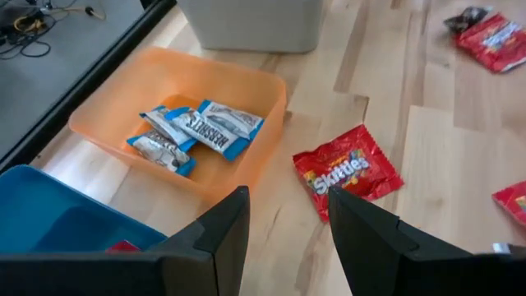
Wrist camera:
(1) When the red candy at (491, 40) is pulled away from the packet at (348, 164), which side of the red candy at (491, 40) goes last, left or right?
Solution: left
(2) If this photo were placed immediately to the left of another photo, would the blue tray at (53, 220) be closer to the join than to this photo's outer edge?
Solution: no
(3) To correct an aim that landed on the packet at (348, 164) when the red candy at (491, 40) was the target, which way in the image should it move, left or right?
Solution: right
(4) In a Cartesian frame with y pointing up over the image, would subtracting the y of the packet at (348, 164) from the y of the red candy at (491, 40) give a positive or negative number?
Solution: positive
